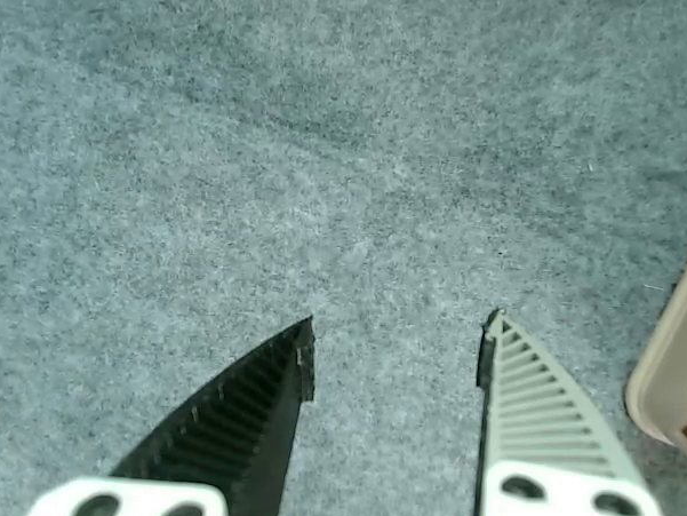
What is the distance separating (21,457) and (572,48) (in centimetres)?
26.2

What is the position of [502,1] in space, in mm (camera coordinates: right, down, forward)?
(54, -88, 177)

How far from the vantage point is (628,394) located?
19.5cm

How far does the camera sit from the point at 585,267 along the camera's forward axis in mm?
190

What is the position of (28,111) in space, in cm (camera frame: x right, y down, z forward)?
(-11.6, -5.4, 19.0)

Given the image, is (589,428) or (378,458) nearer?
(589,428)

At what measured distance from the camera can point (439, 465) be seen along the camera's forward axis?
201mm

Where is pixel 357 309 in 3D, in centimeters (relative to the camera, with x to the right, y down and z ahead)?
(0.5, 1.9, 19.5)

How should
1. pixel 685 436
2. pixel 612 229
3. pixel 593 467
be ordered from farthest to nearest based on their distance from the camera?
pixel 612 229 → pixel 685 436 → pixel 593 467

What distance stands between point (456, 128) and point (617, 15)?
0.065 meters

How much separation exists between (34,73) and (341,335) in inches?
5.82

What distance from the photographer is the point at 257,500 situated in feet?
0.284

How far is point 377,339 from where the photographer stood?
0.644 ft

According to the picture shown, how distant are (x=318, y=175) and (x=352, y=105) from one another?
0.090 feet

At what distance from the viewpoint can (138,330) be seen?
20.1 centimetres

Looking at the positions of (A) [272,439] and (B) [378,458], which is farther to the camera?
(B) [378,458]

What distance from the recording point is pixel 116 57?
186 millimetres

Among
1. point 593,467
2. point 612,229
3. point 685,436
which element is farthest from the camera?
point 612,229

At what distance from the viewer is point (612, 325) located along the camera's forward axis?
0.632ft

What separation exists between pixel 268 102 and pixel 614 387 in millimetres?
167

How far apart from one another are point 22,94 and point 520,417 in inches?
7.81

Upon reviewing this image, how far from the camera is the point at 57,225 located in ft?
0.643

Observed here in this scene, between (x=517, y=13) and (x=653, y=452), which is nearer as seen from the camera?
(x=517, y=13)
